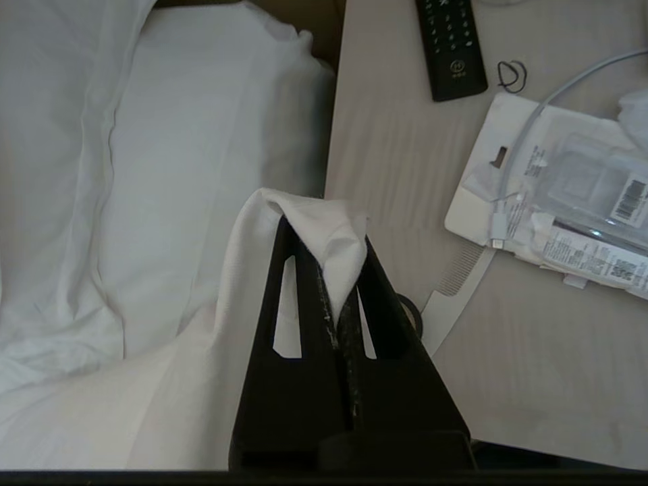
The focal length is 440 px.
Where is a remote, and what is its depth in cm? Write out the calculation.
Position in the image: (449, 34)
Endpoints: (425, 51), (478, 41)
Size in pixels = sqrt((478 - 425)^2 + (51 - 41)^2) = 54 px
Real size: about 4.8 cm
Depth = focal length * real size / size in pixels = 440 * 4.8 / 54 = 39.1 cm
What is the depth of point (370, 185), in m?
0.406
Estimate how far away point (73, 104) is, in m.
0.347
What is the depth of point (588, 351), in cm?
33.5
